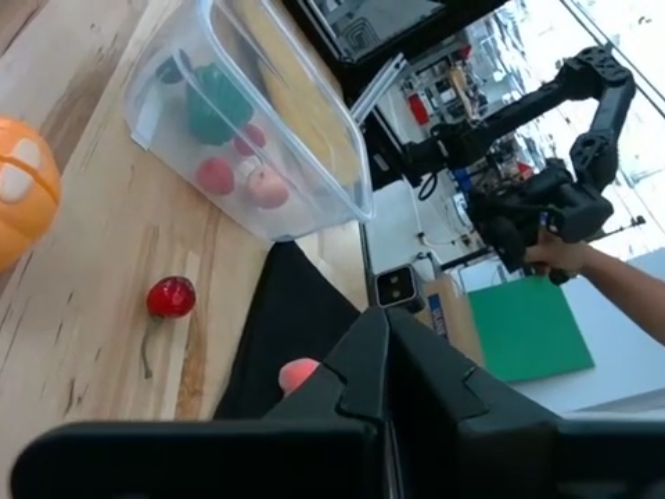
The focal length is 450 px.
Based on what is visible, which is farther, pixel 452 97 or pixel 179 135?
pixel 452 97

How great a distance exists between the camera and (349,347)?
0.081m

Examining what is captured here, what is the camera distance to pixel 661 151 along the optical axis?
304.3cm

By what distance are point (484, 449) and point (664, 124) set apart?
3.914 meters

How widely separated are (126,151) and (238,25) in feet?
0.425

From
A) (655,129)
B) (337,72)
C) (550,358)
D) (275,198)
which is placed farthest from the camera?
(655,129)

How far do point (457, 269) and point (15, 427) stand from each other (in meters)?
3.676

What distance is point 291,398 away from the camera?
64 mm

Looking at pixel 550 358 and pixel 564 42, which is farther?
pixel 564 42

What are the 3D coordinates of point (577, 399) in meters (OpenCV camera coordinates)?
(1.521, 0.936, 2.701)

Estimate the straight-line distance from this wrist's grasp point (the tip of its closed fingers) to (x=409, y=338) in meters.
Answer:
0.023

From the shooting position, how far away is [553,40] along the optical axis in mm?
3873

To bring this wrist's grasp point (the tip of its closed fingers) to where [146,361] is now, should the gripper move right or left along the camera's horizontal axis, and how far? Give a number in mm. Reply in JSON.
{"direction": "left", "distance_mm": 104}

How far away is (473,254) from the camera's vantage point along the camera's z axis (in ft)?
11.714

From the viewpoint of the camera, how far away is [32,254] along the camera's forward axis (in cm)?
19.0

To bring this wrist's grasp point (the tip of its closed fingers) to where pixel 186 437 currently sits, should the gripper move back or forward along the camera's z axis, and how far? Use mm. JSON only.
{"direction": "back", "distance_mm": 75}

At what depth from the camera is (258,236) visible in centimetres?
34.2

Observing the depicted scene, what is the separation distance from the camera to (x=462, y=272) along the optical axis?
3.657m

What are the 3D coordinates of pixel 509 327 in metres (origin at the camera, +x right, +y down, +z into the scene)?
(1.210, 0.537, 3.014)

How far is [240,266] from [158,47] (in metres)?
0.141

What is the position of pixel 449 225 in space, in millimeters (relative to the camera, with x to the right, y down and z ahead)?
(1145, -236, 4347)

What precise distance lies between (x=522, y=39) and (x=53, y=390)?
192.40 inches

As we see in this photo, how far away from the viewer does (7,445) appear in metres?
0.156

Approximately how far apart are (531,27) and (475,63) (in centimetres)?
62.1

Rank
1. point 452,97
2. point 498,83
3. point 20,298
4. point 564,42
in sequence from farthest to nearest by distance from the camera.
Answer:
point 452,97, point 498,83, point 564,42, point 20,298

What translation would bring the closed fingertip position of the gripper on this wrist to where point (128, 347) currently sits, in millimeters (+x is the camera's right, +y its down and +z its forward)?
(-110, 25, 103)

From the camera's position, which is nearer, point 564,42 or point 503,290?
point 503,290
